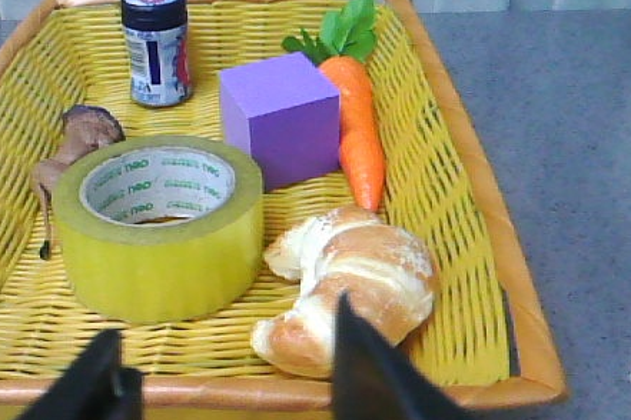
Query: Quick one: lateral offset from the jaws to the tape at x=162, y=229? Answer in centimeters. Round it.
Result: left by 3
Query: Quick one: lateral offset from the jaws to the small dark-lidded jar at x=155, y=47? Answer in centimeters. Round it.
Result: left by 5
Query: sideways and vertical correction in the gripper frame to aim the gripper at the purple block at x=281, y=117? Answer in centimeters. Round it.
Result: right by 3, down by 4
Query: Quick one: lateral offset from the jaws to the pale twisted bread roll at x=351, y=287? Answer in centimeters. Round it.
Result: right by 5
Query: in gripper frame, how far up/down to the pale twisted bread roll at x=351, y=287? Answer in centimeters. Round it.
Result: down by 7
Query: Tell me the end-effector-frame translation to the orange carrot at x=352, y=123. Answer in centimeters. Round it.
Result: right by 8, down by 5, forward by 34
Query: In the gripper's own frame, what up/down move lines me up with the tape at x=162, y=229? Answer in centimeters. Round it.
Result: down by 7
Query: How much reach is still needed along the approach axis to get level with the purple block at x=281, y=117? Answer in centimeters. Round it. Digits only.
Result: 31
